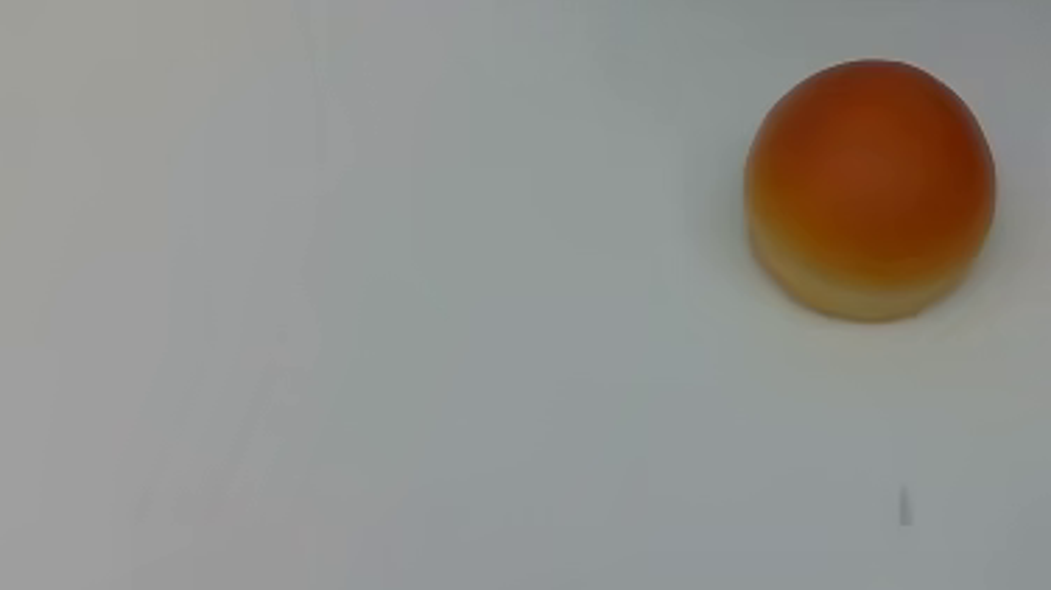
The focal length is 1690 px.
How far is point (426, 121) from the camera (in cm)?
49.2
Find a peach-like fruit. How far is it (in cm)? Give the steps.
Position in the image: (870, 185)
Endpoints: (869, 62), (869, 322)
Size in pixels = 322 - 62 = 260 px
Actual size ≈ 6.8 cm
Distance from the camera = focal length × actual size / size in pixels = 1690 × 6.8 / 260 = 44.2 cm
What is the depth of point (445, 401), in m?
0.437
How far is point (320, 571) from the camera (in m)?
0.409
